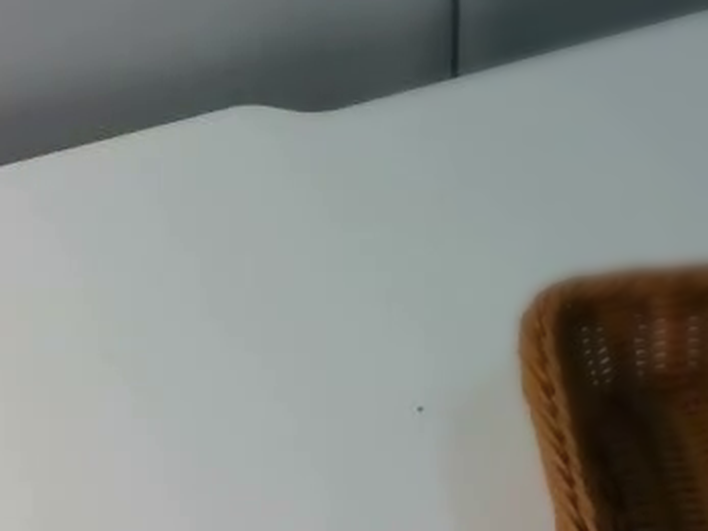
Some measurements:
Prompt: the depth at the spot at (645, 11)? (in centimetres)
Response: 87.1

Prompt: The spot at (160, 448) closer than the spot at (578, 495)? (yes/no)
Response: no

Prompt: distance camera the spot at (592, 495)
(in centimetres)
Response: 47.9

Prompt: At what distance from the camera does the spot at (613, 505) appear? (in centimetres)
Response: 51.9

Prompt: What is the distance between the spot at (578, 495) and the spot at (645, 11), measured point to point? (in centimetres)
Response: 49.5

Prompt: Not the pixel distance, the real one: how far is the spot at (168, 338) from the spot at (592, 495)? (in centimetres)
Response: 23.8

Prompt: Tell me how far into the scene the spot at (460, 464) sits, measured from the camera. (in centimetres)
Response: 54.7

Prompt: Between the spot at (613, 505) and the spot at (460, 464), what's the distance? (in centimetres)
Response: 6.8

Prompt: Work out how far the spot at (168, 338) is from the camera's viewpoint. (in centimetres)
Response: 62.1

